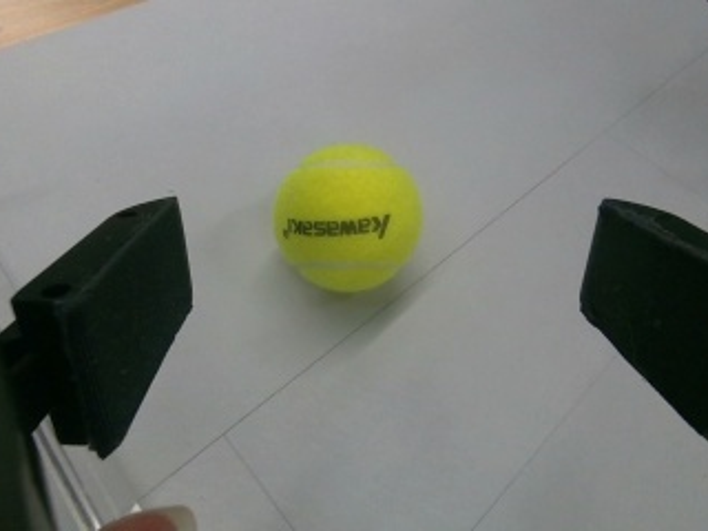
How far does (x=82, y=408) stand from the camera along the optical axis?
0.069m

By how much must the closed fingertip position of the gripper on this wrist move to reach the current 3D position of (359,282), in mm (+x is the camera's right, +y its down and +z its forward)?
(-3, 12, 99)

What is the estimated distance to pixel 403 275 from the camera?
247mm

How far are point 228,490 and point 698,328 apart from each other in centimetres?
16.8

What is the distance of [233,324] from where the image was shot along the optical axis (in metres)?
0.221

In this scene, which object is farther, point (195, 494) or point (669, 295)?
point (195, 494)

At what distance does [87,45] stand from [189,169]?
0.139m

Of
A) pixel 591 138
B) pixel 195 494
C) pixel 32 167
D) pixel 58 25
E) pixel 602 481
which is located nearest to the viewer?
pixel 195 494

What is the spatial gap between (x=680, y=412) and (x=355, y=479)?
14.0cm

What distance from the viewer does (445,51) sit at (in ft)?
1.178

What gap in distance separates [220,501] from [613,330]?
155 mm

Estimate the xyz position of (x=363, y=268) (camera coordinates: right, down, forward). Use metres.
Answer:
(0.004, 0.001, 0.199)

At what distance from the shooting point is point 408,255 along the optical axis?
0.691ft

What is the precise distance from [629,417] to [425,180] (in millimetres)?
161

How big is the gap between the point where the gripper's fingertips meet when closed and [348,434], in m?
0.119

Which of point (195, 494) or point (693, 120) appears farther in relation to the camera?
point (693, 120)

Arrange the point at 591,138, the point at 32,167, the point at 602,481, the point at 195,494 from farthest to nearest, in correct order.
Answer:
the point at 591,138, the point at 32,167, the point at 602,481, the point at 195,494

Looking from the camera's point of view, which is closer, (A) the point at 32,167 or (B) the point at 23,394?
(B) the point at 23,394

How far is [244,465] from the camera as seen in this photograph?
0.188 m

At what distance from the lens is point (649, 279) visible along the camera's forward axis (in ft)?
0.267

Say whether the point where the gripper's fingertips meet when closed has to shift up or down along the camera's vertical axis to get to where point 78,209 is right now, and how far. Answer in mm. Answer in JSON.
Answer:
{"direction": "up", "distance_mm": 25}

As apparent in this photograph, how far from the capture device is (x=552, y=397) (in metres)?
0.219

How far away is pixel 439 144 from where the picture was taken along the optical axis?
0.303 m

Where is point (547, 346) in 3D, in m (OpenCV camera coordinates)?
(0.095, 0.039, 0.234)

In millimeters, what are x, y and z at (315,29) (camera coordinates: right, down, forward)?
(-29, -175, 356)

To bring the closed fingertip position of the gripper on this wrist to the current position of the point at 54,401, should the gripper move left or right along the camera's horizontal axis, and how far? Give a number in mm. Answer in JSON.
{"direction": "left", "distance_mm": 49}

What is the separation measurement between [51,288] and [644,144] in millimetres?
364
